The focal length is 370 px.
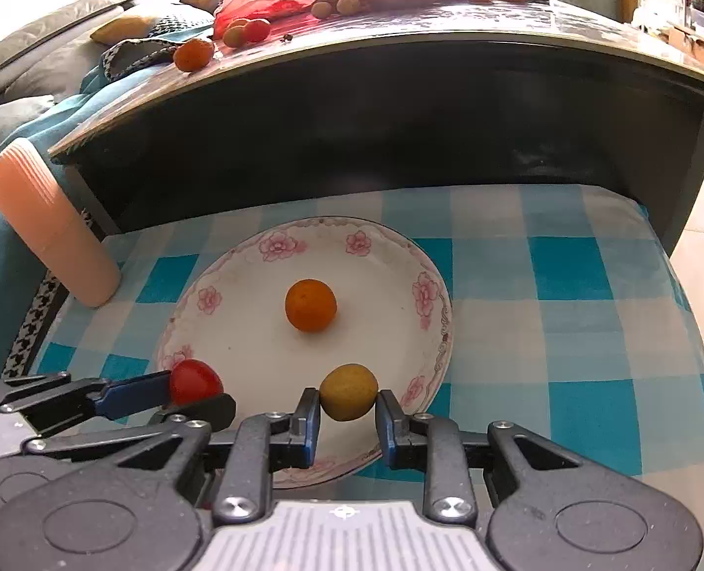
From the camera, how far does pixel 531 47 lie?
6.81 inches

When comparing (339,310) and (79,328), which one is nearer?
(339,310)

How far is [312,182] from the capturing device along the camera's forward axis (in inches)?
11.95

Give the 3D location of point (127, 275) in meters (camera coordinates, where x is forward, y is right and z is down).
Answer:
(0.332, -0.233, -0.014)

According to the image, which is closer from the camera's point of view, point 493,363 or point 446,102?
point 493,363

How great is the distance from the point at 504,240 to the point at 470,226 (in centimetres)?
2.8

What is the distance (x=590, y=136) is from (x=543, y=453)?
0.824 feet

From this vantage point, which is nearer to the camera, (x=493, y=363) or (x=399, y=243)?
(x=493, y=363)

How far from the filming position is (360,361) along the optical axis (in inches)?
8.16

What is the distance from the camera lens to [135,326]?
0.28m

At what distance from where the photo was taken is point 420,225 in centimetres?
27.3

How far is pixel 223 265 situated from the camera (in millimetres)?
255

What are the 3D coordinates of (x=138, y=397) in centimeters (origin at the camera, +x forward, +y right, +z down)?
(15.9, -11.0, 5.6)

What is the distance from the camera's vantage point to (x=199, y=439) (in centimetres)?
7.8

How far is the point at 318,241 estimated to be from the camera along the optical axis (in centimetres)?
25.9

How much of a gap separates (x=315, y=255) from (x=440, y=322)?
110 millimetres

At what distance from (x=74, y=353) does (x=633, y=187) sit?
534mm

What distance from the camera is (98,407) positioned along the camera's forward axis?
0.446 ft

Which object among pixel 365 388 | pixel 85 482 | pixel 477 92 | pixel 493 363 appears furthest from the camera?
pixel 477 92

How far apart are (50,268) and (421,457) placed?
1.161 feet

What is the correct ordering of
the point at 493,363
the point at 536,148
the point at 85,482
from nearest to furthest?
the point at 85,482 < the point at 493,363 < the point at 536,148

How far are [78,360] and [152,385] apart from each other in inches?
7.26

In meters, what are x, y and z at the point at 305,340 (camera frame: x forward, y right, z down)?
(0.227, -0.029, 0.034)
